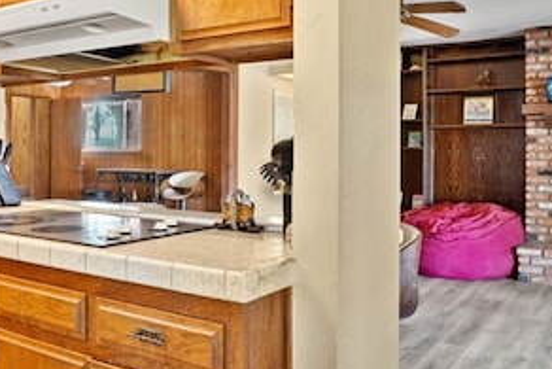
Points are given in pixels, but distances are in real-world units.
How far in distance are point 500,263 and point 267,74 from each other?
4.31 meters

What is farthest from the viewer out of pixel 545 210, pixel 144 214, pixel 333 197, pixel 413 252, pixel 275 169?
pixel 545 210

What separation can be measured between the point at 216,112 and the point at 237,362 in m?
1.39

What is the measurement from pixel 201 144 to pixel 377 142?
3.74 ft

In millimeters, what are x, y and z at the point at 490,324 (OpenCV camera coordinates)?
(1527, 986, 4284)

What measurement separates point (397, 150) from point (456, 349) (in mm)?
2274

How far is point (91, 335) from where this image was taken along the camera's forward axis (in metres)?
1.63

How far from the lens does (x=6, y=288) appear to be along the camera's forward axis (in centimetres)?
184

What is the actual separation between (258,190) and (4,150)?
1302 millimetres

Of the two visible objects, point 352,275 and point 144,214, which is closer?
point 352,275

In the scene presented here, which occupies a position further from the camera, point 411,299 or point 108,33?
point 411,299

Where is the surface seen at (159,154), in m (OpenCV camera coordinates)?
(-0.54, -0.15, 2.71)

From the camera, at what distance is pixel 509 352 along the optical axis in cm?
368

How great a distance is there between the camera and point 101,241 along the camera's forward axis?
5.75 ft

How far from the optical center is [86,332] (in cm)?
165

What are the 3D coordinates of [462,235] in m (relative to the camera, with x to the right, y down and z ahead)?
(1.79, 0.48, 5.72)

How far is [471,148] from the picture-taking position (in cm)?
667

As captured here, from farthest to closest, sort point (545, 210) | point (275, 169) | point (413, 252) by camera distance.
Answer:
1. point (545, 210)
2. point (413, 252)
3. point (275, 169)

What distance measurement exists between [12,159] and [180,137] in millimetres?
1167

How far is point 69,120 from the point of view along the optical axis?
3.01m

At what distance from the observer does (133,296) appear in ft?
5.06

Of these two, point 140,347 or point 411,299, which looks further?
point 411,299

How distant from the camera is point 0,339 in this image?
1872 millimetres
